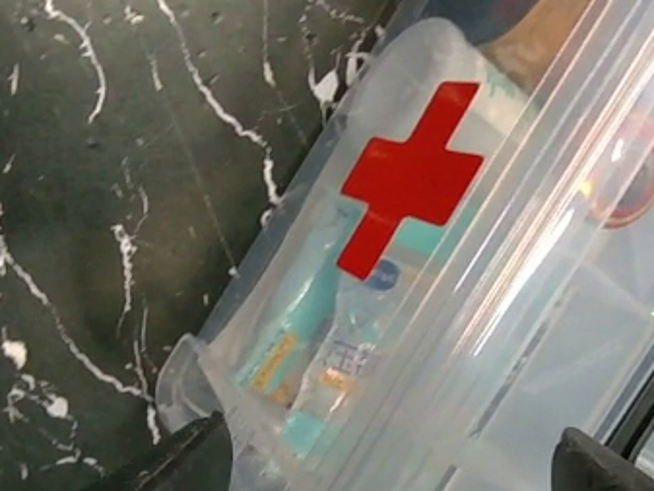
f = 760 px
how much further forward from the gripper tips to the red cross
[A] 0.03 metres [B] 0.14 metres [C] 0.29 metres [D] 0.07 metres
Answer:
D
